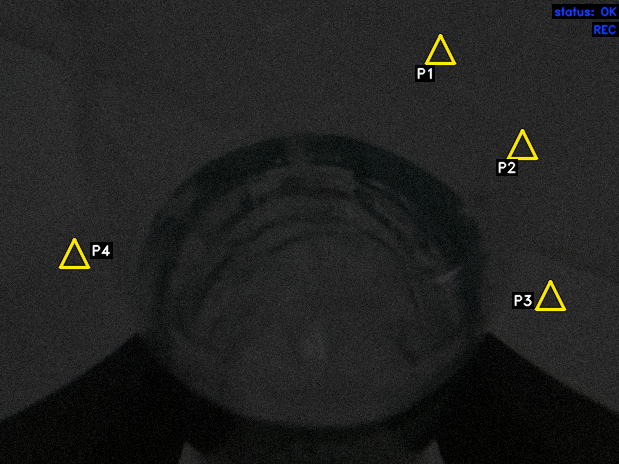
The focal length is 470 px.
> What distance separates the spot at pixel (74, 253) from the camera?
12.8 inches
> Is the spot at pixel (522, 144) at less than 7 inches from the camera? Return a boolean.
false
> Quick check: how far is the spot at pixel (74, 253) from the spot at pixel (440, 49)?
11.9 inches
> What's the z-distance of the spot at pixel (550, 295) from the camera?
14.6 inches
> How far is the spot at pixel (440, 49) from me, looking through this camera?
14.2 inches
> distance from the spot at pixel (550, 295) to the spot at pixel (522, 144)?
4.8 inches
